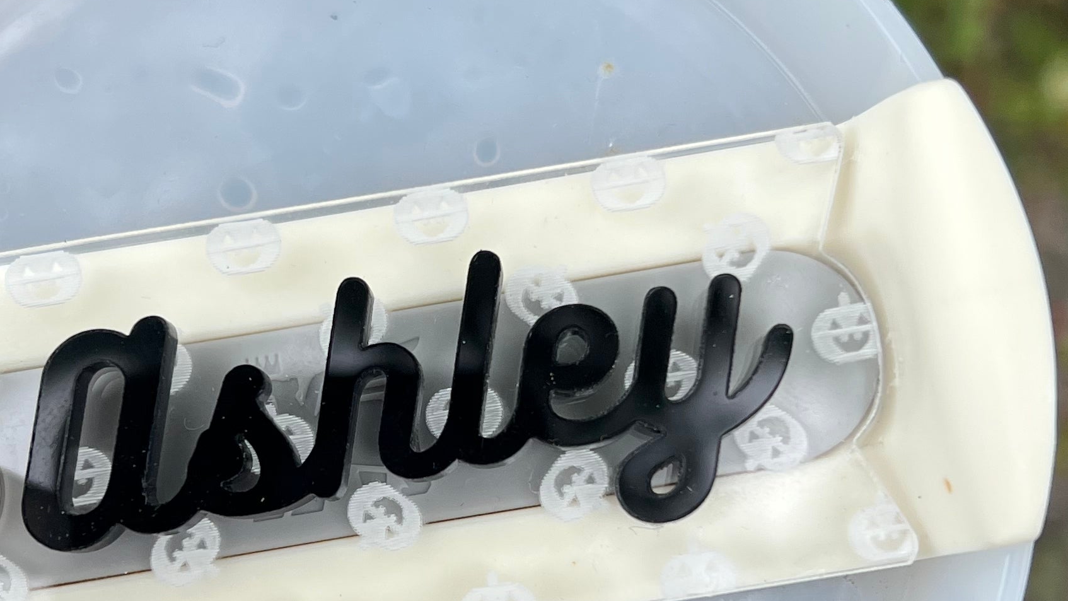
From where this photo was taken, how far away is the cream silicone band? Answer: 6.2 in
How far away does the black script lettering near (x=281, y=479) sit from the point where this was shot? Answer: 6.0 in
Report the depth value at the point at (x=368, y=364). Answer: 6.0 in
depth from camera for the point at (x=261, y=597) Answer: 6.2 in
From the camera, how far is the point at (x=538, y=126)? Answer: 6.7 in
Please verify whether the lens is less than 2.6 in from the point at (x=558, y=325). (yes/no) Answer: no
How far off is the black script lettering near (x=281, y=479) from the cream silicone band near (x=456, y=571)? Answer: 0.6 in
